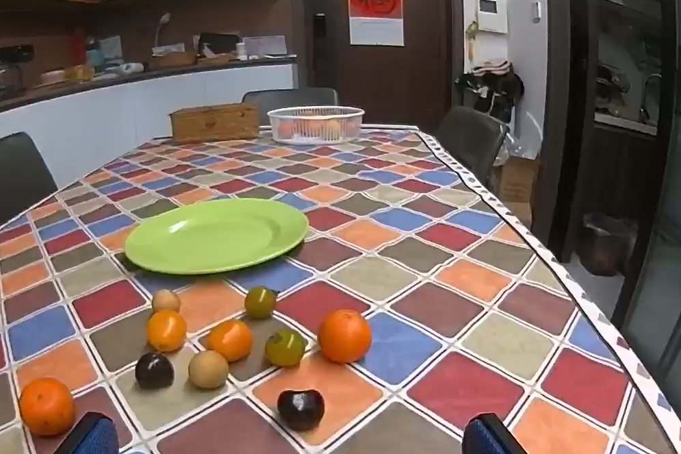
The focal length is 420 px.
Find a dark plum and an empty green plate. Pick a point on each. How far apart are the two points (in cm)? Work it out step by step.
Dark plum: at (300, 409), depth ≈ 24.4 cm
Empty green plate: at (216, 234), depth ≈ 52.1 cm
Gap in the image plane ≈ 17.1 cm
Depth gap = 52.1 - 24.4 = 27.7 cm
Total distance = √(gap in the image plane² + depth gap²) = √(17.1² + 27.7²) = 32.6 cm
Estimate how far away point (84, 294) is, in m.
0.416
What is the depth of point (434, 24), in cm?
212.0
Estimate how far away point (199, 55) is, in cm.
209.6
